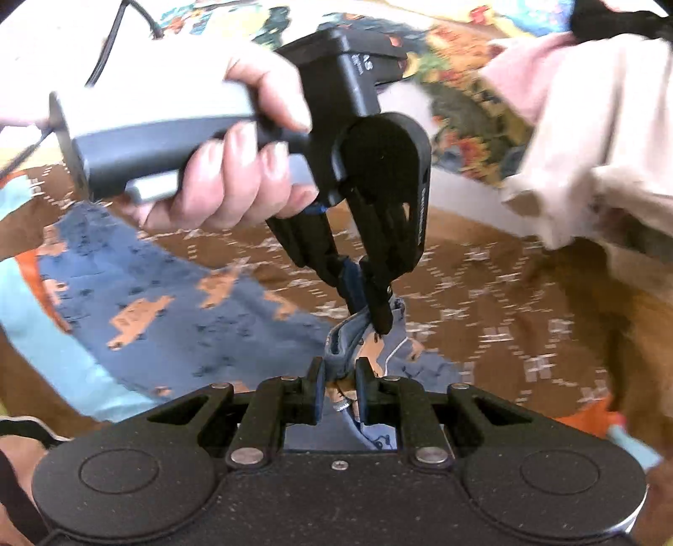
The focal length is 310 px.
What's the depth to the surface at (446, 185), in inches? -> 24.1 in
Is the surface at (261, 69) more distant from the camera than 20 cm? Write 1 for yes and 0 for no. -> 0
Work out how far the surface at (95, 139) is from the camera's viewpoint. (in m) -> 0.060 m
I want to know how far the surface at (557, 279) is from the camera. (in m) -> 0.390 m
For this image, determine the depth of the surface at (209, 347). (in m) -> 0.291 m
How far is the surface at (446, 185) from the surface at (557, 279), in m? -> 0.319 m
